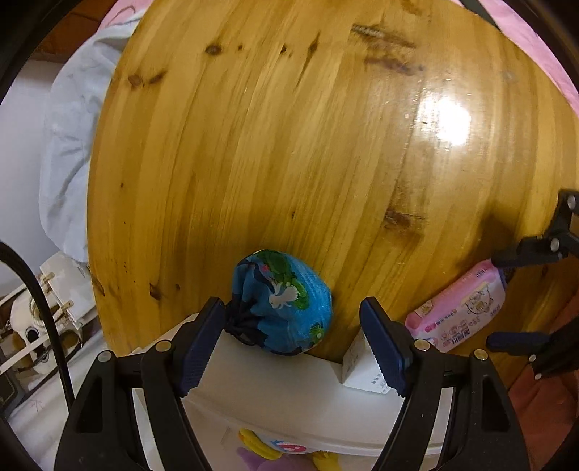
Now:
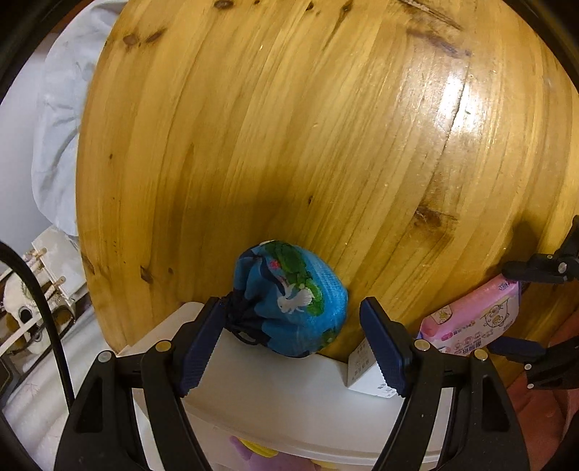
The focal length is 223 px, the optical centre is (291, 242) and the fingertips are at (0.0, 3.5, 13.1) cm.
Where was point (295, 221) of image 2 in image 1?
[282, 234]
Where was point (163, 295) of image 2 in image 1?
[170, 311]
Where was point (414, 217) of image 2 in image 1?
[384, 221]
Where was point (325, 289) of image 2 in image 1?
[309, 286]
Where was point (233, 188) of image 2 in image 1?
[229, 210]
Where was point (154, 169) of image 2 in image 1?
[162, 196]
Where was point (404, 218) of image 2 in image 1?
[375, 223]
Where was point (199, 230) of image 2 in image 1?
[202, 249]
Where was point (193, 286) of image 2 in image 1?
[198, 299]
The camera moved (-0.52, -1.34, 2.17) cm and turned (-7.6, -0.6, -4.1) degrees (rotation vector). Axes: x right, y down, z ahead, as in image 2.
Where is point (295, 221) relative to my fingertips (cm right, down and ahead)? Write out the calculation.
Same point in image 1: (282, 234)
Lens distortion: small
Without the rotation = (282, 234) rotated by (7.6, 0.6, 4.1) degrees = (286, 204)
Disparity in y = 204 - 221 = -17 px
Pixels from centre = 204 - 242 = -38 px
Depth = (focal length · move down - pixels from centre · move ahead) / disparity = (223 · (-1.34) - (-38) · 2.17) / (-17) = (-298.82 - (-82.46)) / (-17) = -216.36 / (-17) = 12.7 cm
Right of the camera = (x - centre x) · depth / focal length = (295 - 291) · 12.7 / 223 = 0.2 cm
Down from the camera = (y - centre y) · depth / focal length = (221 - 242) · 12.7 / 223 = -1.2 cm
From the fingertips = (right, down, depth) - fingertips = (0.2, -1.2, 12.7) - (0.0, 3.5, 13.1) = (0.2, -4.7, -0.4) cm
If I closed now, would that point be between the fingertips? no
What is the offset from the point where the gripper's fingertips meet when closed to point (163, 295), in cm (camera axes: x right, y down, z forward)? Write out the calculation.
Same point in image 1: (170, 311)
Lens distortion: large, but it has little effect on this depth
Without the rotation = (170, 311) rotated by (7.6, 0.6, 4.1) degrees = (173, 271)
Disparity in y = 271 - 295 = -24 px
Pixels from centre = 271 - 242 = 29 px
Depth = (focal length · move down - pixels from centre · move ahead) / disparity = (223 · (-1.34) - 29 · 2.17) / (-24) = (-298.82 - 62.93) / (-24) = -361.75 / (-24) = 15.1 cm
Right of the camera ≈ -10.2 cm
Down from the camera ≈ 4.2 cm
From the fingertips = (right, down, depth) - fingertips = (-10.2, 4.2, 15.1) - (0.0, 3.5, 13.1) = (-10.2, 0.7, 2.0) cm
If I closed now, would that point be between the fingertips? no
